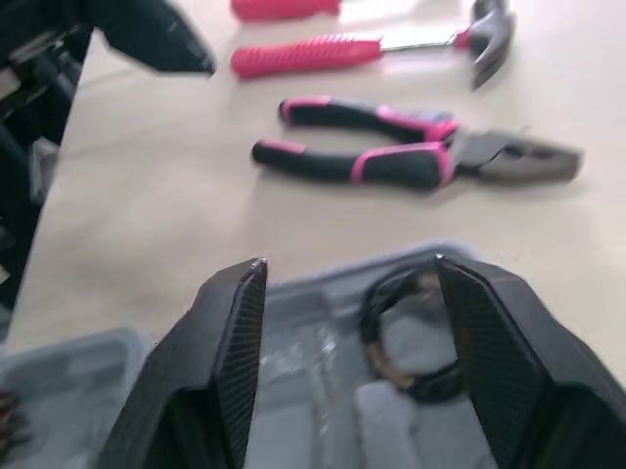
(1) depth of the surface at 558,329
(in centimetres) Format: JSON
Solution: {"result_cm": 6}
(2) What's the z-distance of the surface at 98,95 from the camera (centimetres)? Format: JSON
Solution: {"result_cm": 29}
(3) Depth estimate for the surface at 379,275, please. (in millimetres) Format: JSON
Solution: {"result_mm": 158}
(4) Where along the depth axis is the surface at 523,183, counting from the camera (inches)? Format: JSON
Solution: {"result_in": 7}
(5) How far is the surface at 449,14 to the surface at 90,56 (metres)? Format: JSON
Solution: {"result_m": 0.30}
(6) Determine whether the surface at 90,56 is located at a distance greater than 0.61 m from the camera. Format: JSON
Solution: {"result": false}
